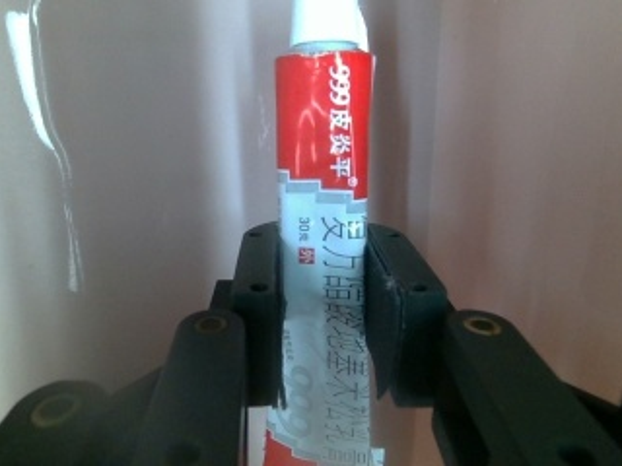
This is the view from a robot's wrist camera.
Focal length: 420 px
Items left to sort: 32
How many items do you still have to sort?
32 items
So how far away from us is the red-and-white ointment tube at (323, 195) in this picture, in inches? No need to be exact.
3 in
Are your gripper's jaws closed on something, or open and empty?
My jaws are closed on a tube.
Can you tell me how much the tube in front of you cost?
I can't tell what the tube cost from this photo.
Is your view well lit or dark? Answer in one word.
Lit
